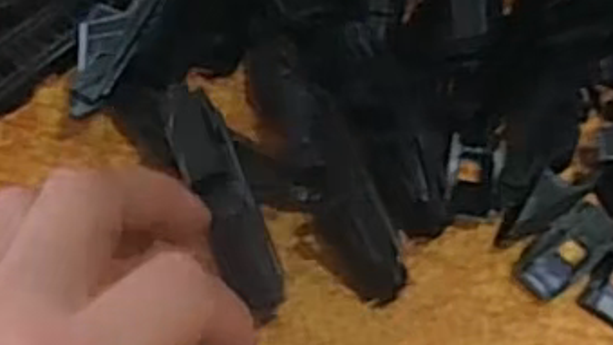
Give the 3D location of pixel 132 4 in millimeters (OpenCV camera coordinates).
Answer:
(-60, -58, 347)

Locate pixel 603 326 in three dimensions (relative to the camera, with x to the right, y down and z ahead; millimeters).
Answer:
(96, 50, 329)

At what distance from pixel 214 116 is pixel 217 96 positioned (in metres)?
0.042

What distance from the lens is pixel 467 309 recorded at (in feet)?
1.080

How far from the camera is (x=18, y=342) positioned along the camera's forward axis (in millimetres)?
232

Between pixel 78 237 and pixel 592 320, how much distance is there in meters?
0.170

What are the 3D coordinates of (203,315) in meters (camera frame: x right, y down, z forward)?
(-0.026, 0.036, 0.255)

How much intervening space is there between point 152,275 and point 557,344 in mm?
142

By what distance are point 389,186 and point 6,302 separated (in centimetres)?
13.5

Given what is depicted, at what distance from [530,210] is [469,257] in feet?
0.085

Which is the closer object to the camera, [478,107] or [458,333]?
[458,333]

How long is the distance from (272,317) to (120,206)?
0.072m

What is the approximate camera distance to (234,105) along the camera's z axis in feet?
1.207

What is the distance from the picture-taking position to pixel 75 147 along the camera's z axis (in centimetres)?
35.3

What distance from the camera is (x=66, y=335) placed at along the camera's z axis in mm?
233

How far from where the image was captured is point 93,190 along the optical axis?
10.37 inches

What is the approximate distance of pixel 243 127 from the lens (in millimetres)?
363

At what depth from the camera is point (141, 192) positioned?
28.2 centimetres

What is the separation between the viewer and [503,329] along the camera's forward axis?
1.070ft
